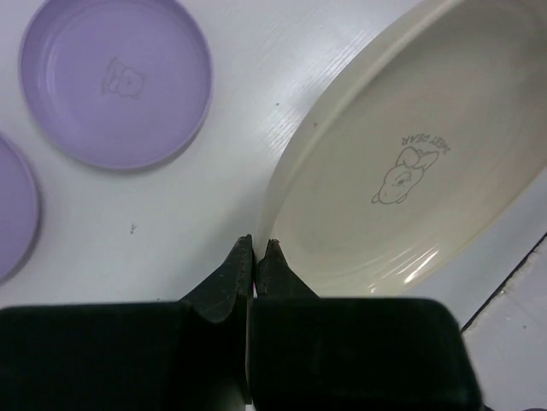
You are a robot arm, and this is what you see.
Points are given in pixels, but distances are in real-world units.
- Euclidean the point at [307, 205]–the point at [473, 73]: 93 mm
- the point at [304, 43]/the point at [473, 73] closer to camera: the point at [473, 73]
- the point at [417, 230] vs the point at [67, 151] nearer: the point at [417, 230]
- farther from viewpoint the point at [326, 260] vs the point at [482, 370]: the point at [482, 370]
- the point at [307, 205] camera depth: 155 mm
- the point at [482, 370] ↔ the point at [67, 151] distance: 571 mm
